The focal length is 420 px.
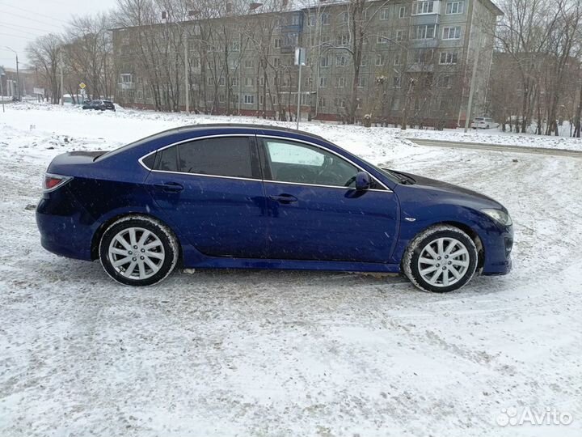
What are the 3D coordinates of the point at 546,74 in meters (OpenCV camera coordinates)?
(19.27, -10.90, 31.52)

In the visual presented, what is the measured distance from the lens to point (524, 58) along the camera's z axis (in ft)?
105

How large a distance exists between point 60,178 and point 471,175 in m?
10.2

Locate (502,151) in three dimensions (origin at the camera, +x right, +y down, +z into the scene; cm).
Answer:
(896, -283, 1769)

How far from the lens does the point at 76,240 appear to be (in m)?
3.91

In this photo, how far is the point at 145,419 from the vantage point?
2338mm

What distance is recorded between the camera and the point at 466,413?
249 cm

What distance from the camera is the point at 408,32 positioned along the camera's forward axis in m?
45.7

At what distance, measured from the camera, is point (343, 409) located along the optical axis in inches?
97.7

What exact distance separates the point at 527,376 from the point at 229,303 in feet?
7.73

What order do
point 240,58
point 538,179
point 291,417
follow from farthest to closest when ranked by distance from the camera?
point 240,58 → point 538,179 → point 291,417

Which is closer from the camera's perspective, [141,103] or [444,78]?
[444,78]

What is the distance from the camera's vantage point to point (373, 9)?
41.4 m

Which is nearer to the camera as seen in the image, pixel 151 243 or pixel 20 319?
pixel 20 319

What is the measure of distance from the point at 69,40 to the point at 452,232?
76783 mm

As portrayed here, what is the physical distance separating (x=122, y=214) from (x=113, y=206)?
0.35 ft

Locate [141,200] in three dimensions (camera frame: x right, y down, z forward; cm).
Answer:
(-138, -17, 385)

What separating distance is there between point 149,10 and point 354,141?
42.2 m

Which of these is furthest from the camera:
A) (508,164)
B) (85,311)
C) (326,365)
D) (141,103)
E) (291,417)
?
(141,103)

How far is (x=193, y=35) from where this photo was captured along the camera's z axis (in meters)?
46.6

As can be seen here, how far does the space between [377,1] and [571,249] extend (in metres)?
41.3

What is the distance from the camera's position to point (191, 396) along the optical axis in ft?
8.31

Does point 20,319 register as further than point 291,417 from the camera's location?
Yes
